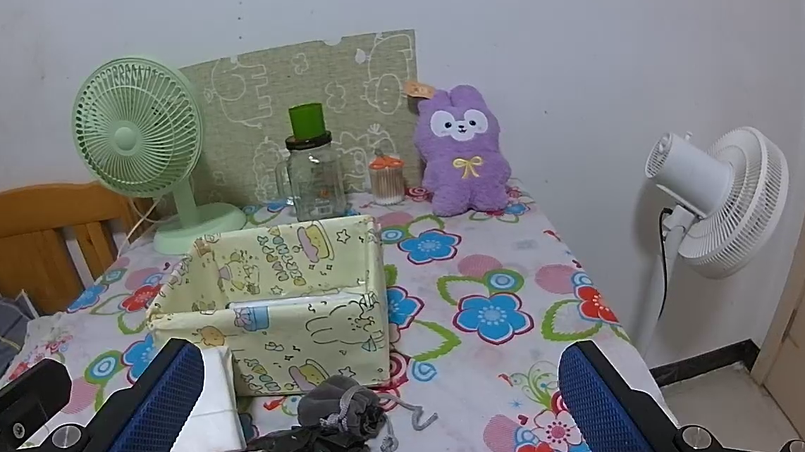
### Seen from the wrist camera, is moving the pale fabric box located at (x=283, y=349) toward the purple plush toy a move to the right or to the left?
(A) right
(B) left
A

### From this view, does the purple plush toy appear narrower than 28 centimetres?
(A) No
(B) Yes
B

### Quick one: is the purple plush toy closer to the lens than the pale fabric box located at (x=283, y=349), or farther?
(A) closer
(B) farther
B

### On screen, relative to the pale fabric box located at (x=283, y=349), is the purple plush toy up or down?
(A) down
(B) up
B

